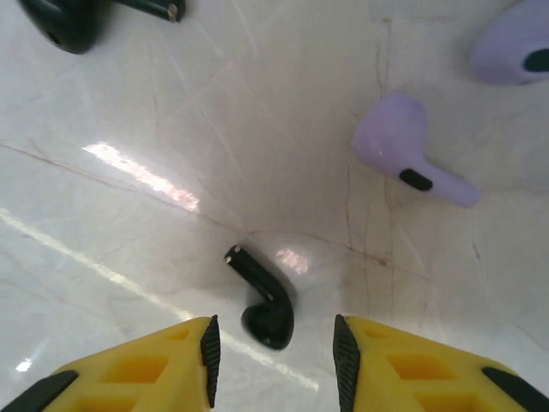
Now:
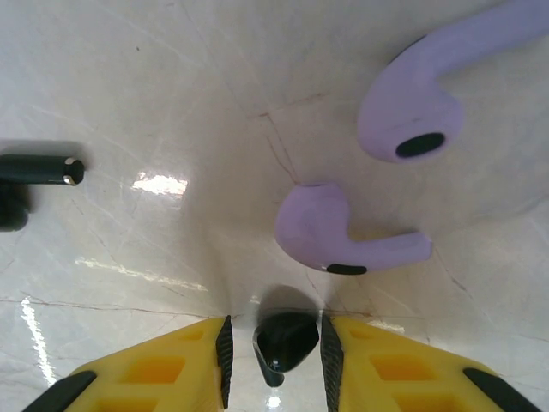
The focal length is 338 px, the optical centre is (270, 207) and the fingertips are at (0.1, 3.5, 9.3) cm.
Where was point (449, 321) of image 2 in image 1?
[451, 289]
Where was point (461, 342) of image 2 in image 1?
[454, 315]
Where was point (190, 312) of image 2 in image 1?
[208, 213]
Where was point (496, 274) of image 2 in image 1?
[511, 248]
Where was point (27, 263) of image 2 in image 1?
[53, 105]
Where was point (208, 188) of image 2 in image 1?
[298, 77]
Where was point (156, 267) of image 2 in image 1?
[199, 151]
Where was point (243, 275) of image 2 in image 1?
[284, 186]
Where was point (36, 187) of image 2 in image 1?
[121, 11]
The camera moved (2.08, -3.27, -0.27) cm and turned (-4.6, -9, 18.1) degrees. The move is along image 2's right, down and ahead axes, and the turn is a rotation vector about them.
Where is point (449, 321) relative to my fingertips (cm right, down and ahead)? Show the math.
Same point in image 1: (451, 289)
Lens distortion: small
Without the rotation = (451, 289) rotated by (4.6, 9, -18.1) degrees = (538, 194)
Disparity in y = 194 − 321 = -127 px
Pixels from centre = 194 − 207 = -13 px
Depth = (focal length × move down − pixels from centre × move ahead) ÷ disparity = (338 × (-3.27) − (-13) × (-0.27)) ÷ (-127) = (-1105.26 − 3.51) ÷ (-127) = -1108.77 ÷ (-127) = 8.7 cm
Right of the camera = (x − centre x) × depth ÷ focal length = (449 − 270) × 8.7 ÷ 338 = 4.6 cm
Down from the camera = (y − centre y) × depth ÷ focal length = (321 − 207) × 8.7 ÷ 338 = 2.9 cm
From the fingertips = (right, down, depth) − fingertips = (4.6, 2.9, 8.7) − (0.1, 3.5, 9.3) = (4.5, -0.6, -0.6) cm
If I closed now, would that point be between the fingertips? maybe
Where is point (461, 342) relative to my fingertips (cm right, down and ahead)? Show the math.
Same point in image 1: (454, 315)
Lens distortion: small
Without the rotation = (454, 315) rotated by (4.6, 9, -18.1) degrees = (549, 220)
Disparity in y = 220 − 342 = -122 px
Pixels from centre = 220 − 207 = 13 px
Depth = (focal length × move down − pixels from centre × move ahead) ÷ disparity = (338 × (-3.27) − 13 × (-0.27)) ÷ (-122) = (-1105.26 − (-3.51)) ÷ (-122) = -1101.75 ÷ (-122) = 9.0 cm
Right of the camera = (x − centre x) × depth ÷ focal length = (461 − 270) × 9.0 ÷ 338 = 5.1 cm
Down from the camera = (y − centre y) × depth ÷ focal length = (342 − 207) × 9.0 ÷ 338 = 3.6 cm
From the fingertips = (right, down, depth) − fingertips = (5.1, 3.6, 9.0) − (0.1, 3.5, 9.3) = (5.0, 0.1, -0.3) cm
If I closed now, would that point be between the fingertips? no
